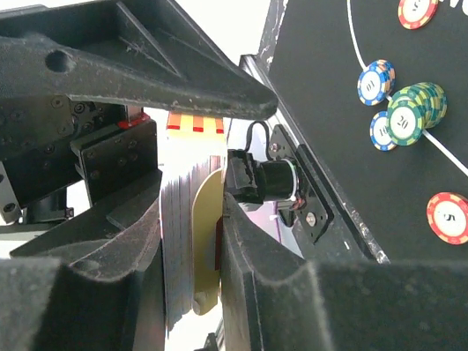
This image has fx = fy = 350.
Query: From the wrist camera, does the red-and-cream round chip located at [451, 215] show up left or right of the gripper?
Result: Right
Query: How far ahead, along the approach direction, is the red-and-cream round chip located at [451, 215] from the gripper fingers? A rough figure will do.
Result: 2 inches
